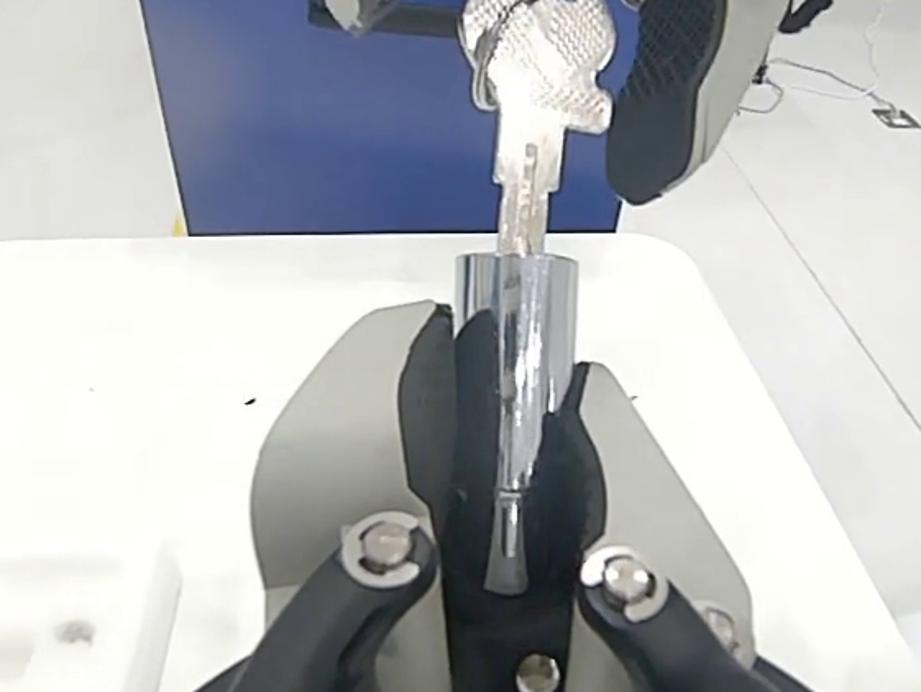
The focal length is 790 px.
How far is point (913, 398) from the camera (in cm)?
153.6
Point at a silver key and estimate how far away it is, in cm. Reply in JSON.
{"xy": [536, 43], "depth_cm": 12.7}
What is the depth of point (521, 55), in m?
0.127
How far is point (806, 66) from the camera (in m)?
2.704
